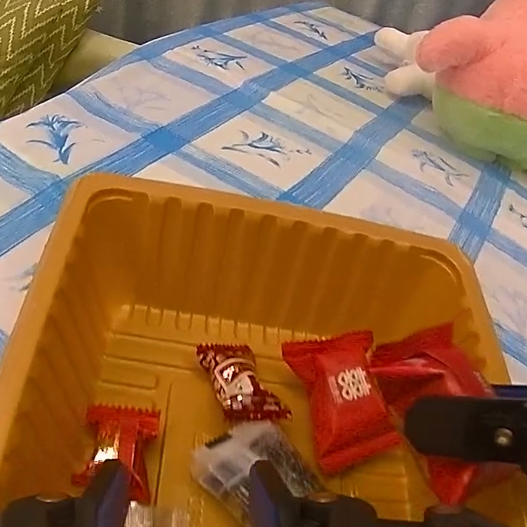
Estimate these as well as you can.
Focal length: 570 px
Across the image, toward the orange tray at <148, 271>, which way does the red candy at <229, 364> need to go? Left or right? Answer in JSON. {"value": "left"}
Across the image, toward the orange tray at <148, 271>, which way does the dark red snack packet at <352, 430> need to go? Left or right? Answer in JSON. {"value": "left"}
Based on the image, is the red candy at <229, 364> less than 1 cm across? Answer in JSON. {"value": false}
